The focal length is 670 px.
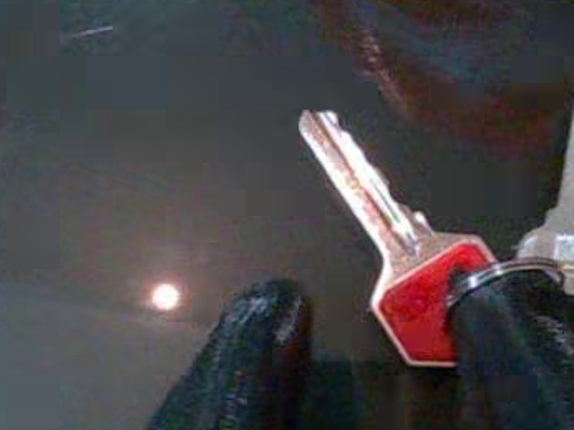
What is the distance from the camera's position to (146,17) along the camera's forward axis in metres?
0.15

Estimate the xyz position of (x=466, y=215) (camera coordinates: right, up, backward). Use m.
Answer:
(0.033, 0.000, -0.121)

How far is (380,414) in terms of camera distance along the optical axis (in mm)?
110

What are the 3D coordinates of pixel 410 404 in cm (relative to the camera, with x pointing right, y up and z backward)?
(2.1, -3.2, -11.0)

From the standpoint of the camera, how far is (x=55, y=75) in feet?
0.49

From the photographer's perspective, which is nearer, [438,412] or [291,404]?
[291,404]

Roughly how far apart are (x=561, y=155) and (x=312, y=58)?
54mm

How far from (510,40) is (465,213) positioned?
0.134 feet

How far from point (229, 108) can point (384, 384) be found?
6.3 centimetres

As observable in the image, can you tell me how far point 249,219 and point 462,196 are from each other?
1.58 inches

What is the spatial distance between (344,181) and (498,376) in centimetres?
5.9

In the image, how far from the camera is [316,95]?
13.6 centimetres

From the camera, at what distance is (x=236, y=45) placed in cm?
14.4

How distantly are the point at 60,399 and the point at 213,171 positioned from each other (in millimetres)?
50

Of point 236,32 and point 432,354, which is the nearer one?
point 432,354

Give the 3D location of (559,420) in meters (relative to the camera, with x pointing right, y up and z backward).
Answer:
(0.027, -0.020, -0.063)

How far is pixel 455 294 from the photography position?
0.09m

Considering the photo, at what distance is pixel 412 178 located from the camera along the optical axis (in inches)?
4.94

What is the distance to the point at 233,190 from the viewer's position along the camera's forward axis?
0.13 m

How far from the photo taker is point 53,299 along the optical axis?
0.420ft

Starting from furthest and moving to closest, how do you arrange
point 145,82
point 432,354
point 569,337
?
1. point 145,82
2. point 432,354
3. point 569,337

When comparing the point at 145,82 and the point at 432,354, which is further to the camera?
the point at 145,82

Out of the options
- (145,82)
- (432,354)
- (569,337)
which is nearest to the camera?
(569,337)
